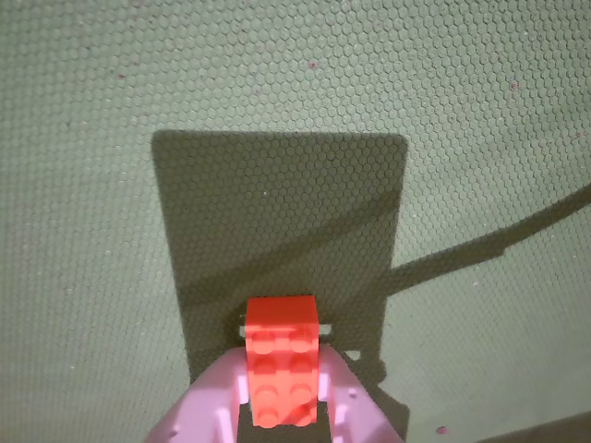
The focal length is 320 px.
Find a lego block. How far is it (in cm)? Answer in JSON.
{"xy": [282, 323], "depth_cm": 8.7}
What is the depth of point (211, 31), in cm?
6.5
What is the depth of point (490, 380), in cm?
10.8
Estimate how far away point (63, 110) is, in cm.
7.2
